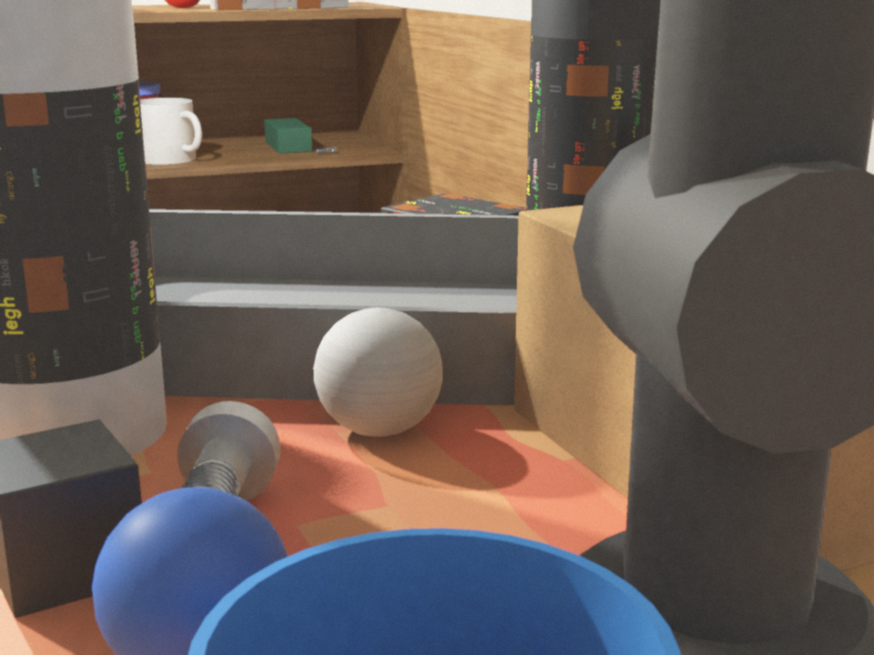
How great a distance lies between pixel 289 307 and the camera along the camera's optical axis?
52.8cm

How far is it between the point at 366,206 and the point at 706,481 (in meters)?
1.729

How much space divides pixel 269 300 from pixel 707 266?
0.472 m

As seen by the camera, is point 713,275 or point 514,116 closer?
point 713,275

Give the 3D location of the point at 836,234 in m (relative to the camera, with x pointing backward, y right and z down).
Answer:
(-0.247, 0.087, -0.020)

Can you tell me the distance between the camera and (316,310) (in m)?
0.527

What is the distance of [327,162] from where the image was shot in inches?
67.46

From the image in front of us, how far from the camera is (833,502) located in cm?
37.9

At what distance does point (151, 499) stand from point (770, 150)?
0.642 ft

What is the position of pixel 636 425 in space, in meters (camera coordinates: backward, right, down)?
(-0.297, 0.053, 0.026)

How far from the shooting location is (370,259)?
72.3cm

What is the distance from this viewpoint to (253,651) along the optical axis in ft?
0.773

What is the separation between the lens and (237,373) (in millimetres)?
541

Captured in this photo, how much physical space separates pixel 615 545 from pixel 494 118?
117.7 cm

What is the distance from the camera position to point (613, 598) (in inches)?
9.18

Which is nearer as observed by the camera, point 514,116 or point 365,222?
point 365,222

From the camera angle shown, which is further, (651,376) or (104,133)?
(104,133)
